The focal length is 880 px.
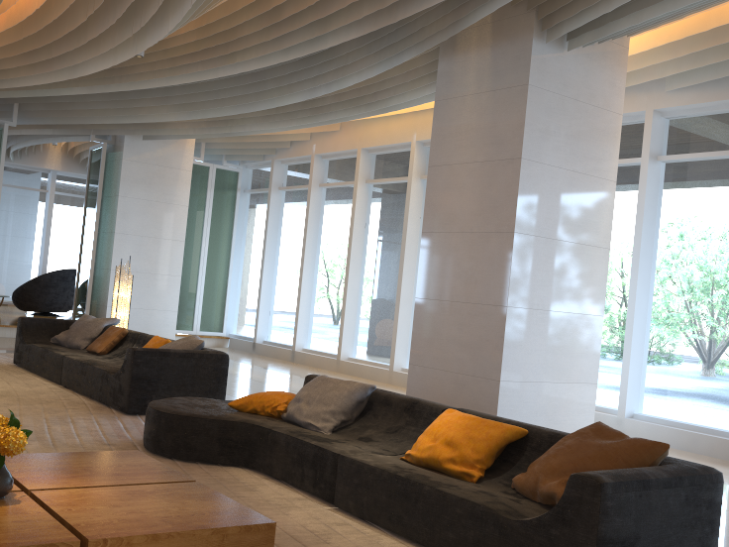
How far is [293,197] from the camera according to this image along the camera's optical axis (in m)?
15.7

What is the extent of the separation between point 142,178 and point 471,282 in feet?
30.3

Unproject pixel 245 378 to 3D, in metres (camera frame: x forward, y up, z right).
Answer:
(11.65, -1.37, -1.56)

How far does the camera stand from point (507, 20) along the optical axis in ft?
25.0

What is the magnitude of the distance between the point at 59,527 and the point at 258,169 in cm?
1384

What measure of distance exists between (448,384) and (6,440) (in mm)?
4645

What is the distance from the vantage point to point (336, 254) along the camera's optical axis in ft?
47.3

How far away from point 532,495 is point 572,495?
0.72m

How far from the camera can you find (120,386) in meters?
7.76

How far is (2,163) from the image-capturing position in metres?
14.4

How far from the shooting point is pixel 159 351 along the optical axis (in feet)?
25.4

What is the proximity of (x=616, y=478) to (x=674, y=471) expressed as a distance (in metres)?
0.42

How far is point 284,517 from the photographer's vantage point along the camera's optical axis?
4.67m

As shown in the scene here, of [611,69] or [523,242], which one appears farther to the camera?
[611,69]

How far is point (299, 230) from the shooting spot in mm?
15457

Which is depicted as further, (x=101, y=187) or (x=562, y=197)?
(x=101, y=187)

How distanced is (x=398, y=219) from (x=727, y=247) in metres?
5.55

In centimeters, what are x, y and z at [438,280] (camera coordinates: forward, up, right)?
(804, -7, 68)

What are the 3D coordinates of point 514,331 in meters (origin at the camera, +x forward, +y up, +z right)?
(7.32, -0.49, 1.26)

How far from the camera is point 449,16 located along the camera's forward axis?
24.5ft

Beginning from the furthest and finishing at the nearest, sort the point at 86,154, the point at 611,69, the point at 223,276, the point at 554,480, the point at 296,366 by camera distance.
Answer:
the point at 86,154 → the point at 223,276 → the point at 296,366 → the point at 611,69 → the point at 554,480

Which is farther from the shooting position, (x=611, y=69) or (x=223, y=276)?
(x=223, y=276)

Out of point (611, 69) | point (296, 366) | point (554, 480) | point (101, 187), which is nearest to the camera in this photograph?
point (554, 480)
